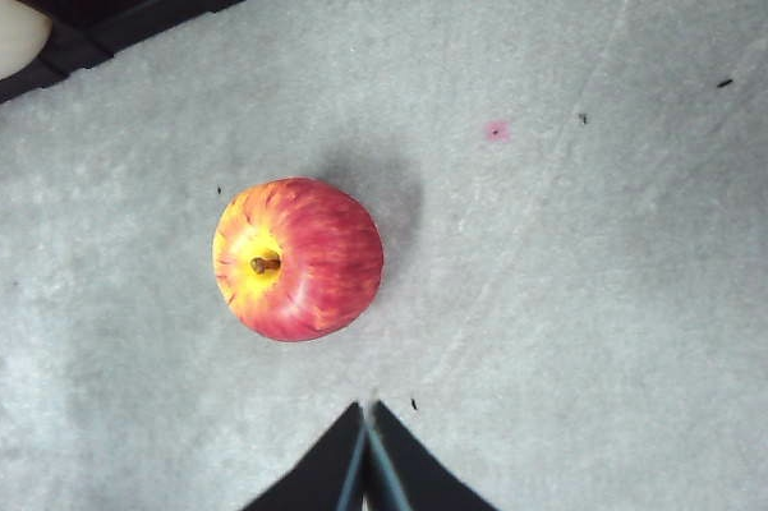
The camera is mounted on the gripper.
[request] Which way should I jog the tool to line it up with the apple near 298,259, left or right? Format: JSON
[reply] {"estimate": "left"}
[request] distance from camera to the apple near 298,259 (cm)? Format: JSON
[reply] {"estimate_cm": 23.6}
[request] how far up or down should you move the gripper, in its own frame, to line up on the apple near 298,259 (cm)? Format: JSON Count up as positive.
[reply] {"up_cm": 0.4}
